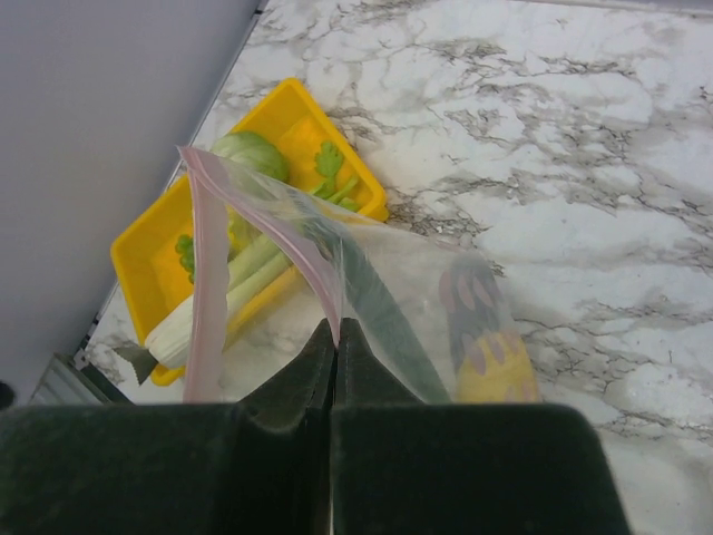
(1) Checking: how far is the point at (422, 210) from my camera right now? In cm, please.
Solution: It's about 51.9cm away.
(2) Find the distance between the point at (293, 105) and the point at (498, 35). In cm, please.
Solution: The distance is about 27.9cm.
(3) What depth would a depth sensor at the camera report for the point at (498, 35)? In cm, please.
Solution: Somewhere near 53.8cm.
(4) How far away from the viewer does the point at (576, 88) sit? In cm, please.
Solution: Around 48.0cm.
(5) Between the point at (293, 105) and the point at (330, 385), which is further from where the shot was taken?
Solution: The point at (293, 105) lies farther out.
